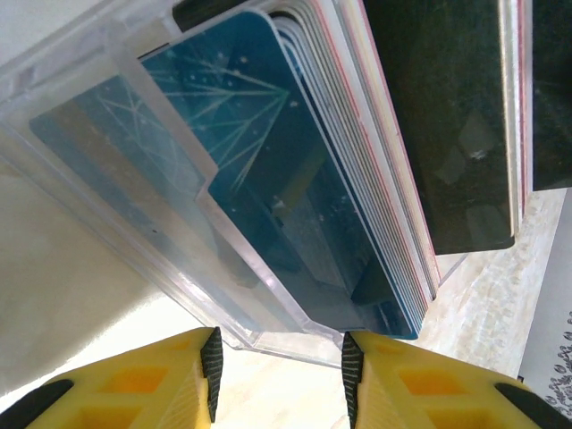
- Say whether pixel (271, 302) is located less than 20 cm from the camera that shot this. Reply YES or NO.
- YES
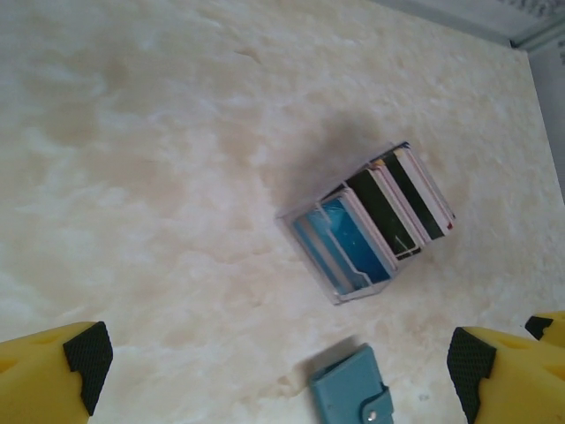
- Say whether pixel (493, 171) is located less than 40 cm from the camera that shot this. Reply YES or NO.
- NO
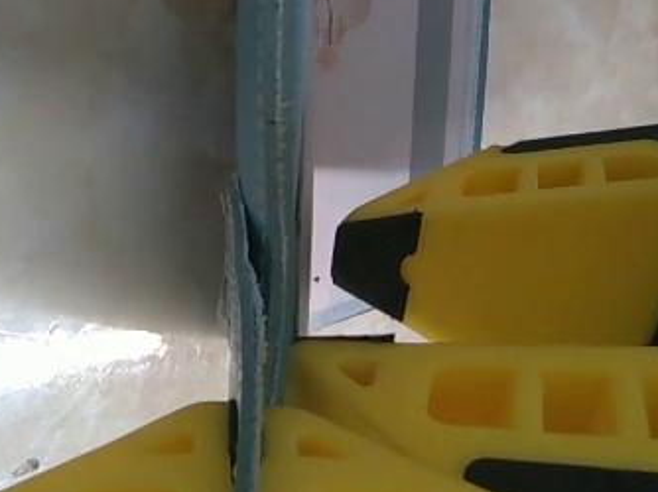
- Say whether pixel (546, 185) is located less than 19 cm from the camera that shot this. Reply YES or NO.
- YES
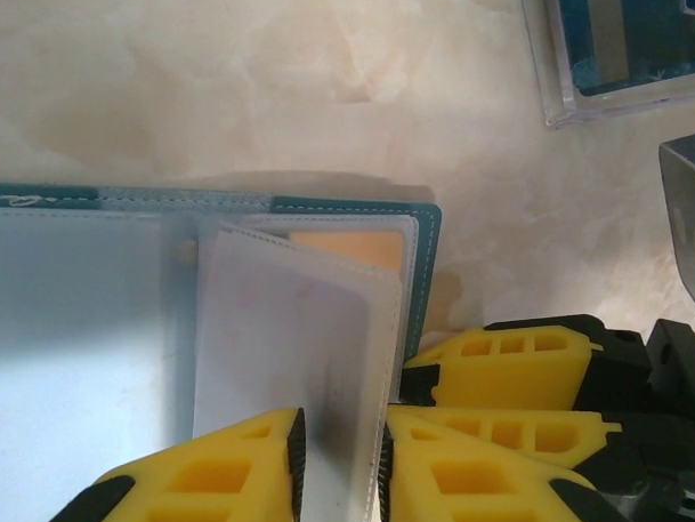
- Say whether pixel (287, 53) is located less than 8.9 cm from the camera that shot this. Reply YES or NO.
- NO
